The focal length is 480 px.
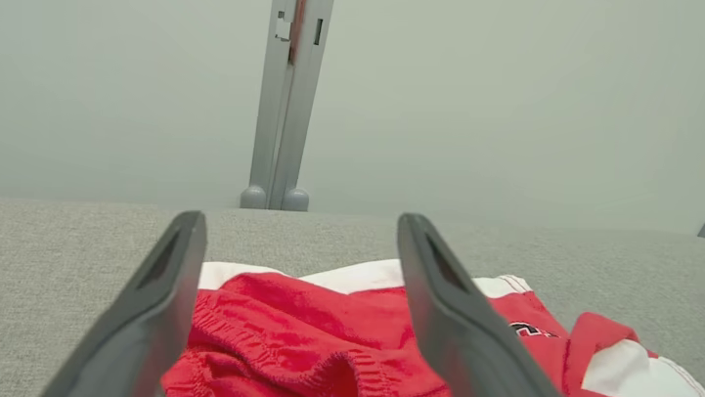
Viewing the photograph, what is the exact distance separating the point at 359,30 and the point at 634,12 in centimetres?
44.3

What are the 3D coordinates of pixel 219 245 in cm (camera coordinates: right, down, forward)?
(-10.0, 3.6, 35.1)

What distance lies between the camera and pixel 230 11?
23.77 inches

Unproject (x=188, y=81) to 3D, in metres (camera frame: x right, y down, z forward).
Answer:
(-0.223, -0.161, 0.629)

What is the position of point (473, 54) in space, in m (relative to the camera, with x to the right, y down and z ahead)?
(0.177, -0.214, 0.738)

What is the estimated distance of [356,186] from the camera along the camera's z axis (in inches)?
31.12

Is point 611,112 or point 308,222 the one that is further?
point 611,112

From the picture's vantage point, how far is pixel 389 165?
0.79 meters

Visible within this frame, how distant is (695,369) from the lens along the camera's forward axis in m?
0.35

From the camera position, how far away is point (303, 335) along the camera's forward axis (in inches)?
9.37

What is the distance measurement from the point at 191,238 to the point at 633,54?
0.91 meters

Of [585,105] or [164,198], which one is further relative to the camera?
[585,105]

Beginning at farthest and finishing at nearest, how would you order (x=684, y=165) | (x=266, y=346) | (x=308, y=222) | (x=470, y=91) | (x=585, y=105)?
(x=684, y=165), (x=585, y=105), (x=470, y=91), (x=308, y=222), (x=266, y=346)

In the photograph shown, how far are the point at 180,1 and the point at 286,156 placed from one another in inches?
10.42

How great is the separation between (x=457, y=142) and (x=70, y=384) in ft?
2.56

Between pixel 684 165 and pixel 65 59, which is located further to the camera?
pixel 684 165

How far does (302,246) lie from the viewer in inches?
14.81

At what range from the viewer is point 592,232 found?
1.837 ft

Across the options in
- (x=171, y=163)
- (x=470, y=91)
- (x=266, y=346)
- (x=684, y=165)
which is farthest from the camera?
(x=684, y=165)

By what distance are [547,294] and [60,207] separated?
1.298 ft

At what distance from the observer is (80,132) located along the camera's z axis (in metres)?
0.61

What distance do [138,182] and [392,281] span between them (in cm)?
49.7

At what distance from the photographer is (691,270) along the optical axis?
51.7 centimetres
